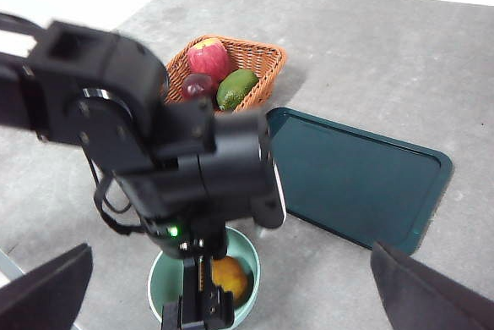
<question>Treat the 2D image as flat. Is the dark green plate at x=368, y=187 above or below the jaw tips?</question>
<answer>Above</answer>
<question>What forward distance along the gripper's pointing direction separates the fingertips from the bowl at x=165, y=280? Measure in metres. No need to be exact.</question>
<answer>~0.24 metres</answer>
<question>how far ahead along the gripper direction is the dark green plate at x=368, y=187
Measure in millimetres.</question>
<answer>~328 millimetres</answer>
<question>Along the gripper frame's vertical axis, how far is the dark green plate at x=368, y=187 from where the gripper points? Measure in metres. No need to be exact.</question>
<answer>0.13 metres down</answer>
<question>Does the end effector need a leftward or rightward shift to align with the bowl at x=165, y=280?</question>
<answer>Left</answer>
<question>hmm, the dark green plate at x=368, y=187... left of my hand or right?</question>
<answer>Right</answer>
